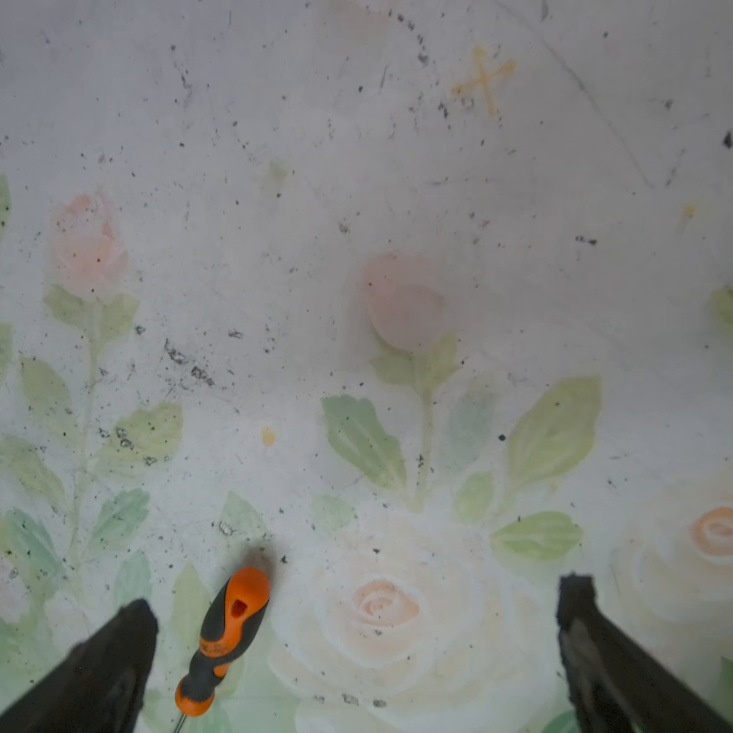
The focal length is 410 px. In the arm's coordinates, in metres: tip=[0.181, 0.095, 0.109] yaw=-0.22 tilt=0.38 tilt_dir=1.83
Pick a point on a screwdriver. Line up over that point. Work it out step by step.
Screwdriver: pixel (235, 614)
Where the gripper would land: (392, 468)
Error right in the image ≈ -0.069 m
Error up in the image ≈ -0.058 m
Image right, in the arm's axes = (cos(yaw), sin(yaw)) = (cos(-0.22), sin(-0.22)) = (0.976, -0.218)
Image up, in the arm's axes = (-sin(yaw), cos(yaw)) = (0.218, 0.976)
Move = error right × image right + error up × image up = -0.069 × (0.976, -0.218) + (-0.058) × (0.218, 0.976) = (-0.080, -0.042) m
New position = tip + move = (0.181, 0.095) + (-0.080, -0.042) = (0.101, 0.053) m
Length of the move = √((-0.080)² + (-0.042)²) = 0.090 m
Already lined up (within 0.02 m)? 0.090 ≥ 0.02, so no
